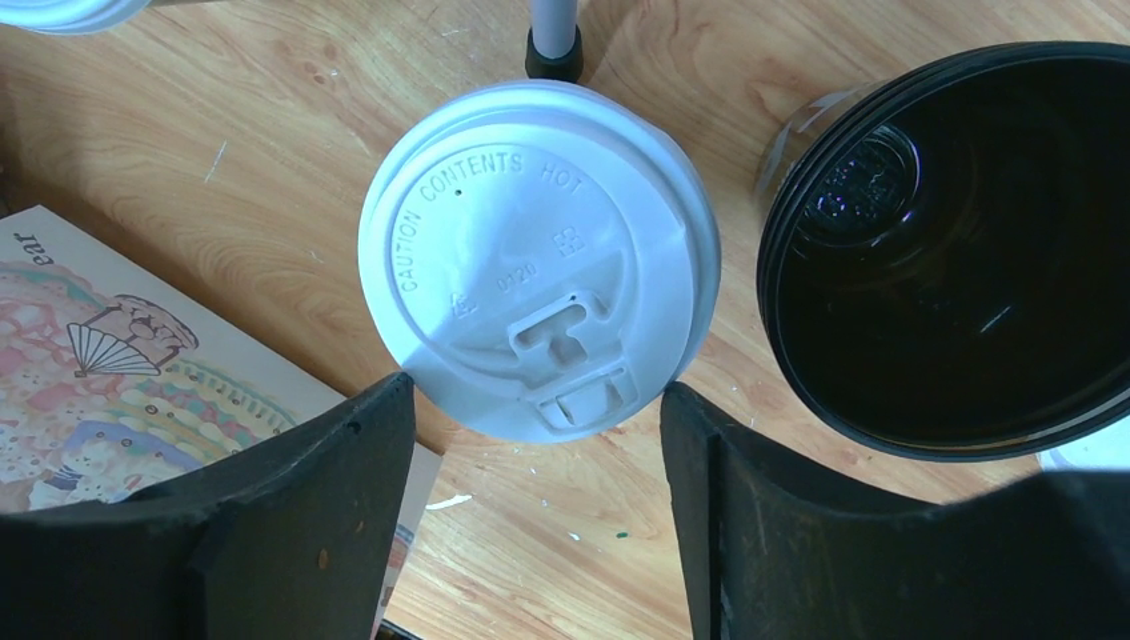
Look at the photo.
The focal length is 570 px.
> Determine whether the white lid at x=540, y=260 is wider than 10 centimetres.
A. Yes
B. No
B
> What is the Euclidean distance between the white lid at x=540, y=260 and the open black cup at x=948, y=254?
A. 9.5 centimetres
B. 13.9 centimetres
B
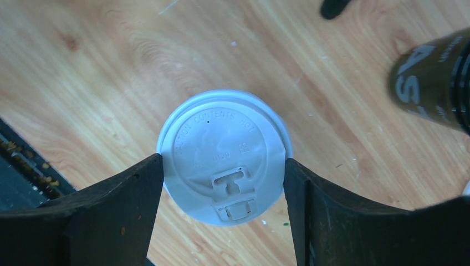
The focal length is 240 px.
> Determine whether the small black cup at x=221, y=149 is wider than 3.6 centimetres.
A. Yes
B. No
A
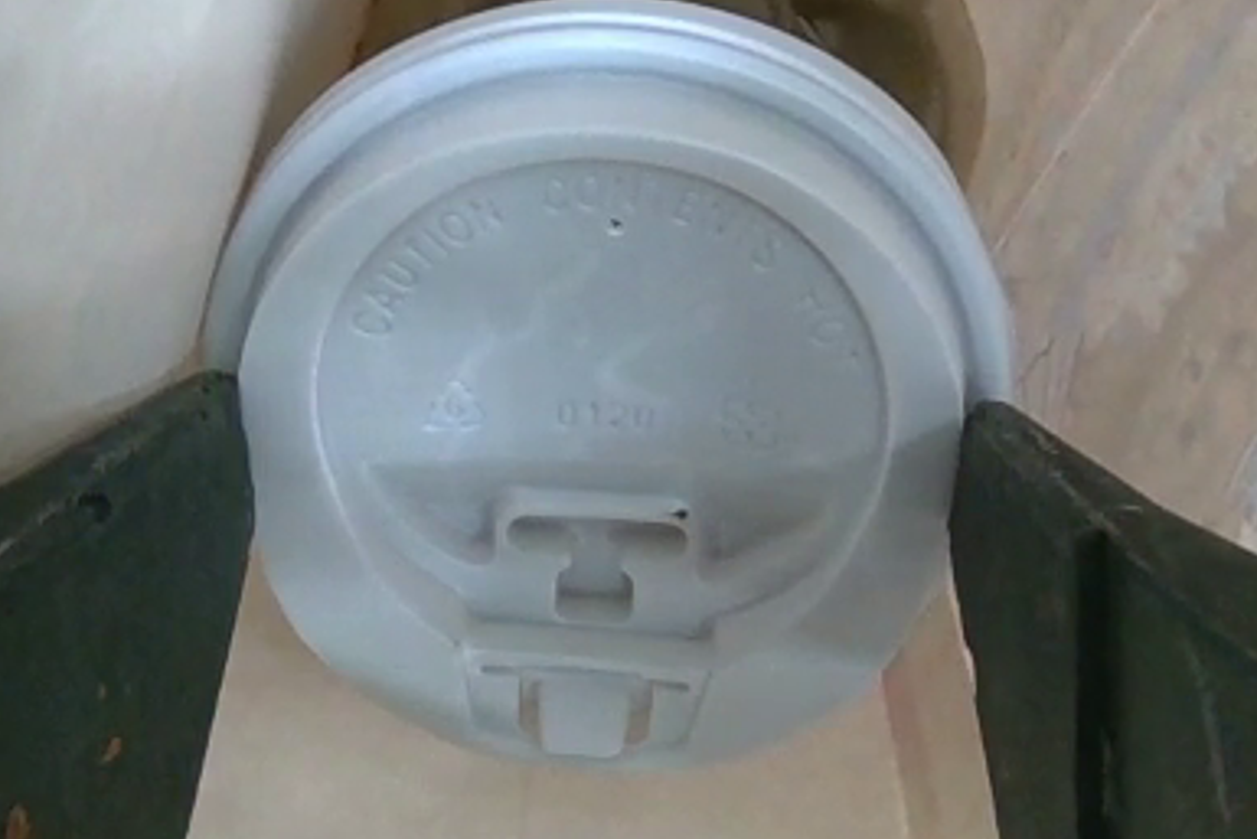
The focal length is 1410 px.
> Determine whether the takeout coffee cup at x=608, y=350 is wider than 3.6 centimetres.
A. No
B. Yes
B
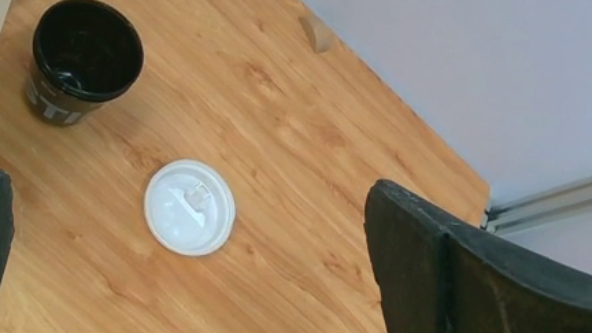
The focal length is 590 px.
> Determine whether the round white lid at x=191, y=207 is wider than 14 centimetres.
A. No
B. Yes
A
